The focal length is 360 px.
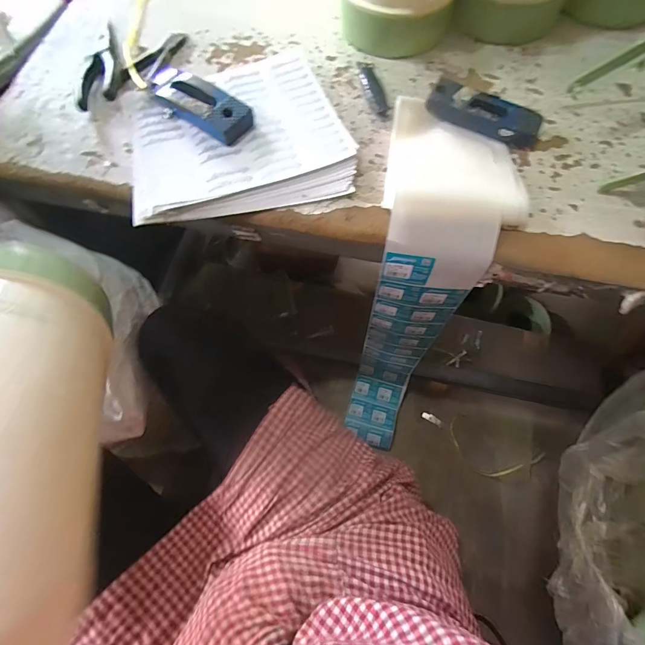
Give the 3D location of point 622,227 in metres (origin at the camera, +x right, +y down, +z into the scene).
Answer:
(0.325, -0.103, 0.389)

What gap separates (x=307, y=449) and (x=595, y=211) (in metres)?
0.42

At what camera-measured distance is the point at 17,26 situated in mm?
543

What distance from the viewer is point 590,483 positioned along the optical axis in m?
0.47

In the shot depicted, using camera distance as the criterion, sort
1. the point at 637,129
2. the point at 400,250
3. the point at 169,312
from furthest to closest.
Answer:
1. the point at 169,312
2. the point at 637,129
3. the point at 400,250

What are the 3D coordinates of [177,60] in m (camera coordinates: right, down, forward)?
(-0.196, -0.356, 0.487)

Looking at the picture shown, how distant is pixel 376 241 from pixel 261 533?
0.36 meters

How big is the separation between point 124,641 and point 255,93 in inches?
24.47

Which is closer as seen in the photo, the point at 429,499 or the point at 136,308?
the point at 136,308

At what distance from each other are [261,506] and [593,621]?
1.292 feet

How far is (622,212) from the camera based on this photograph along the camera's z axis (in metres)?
0.40

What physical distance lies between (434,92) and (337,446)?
45.0 centimetres

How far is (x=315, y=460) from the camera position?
428 mm

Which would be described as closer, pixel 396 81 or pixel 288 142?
pixel 288 142

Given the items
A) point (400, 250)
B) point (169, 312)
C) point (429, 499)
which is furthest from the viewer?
point (169, 312)

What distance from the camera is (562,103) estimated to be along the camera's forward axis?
1.520ft

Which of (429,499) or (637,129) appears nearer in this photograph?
(637,129)

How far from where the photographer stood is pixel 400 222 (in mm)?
382

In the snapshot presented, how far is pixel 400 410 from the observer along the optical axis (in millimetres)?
886

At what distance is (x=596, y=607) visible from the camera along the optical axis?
40.7 cm

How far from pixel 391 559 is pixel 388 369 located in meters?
0.46

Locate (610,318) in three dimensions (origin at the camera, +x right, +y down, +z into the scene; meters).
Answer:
(0.826, -0.011, 1.028)

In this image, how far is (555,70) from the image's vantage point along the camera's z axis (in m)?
0.48
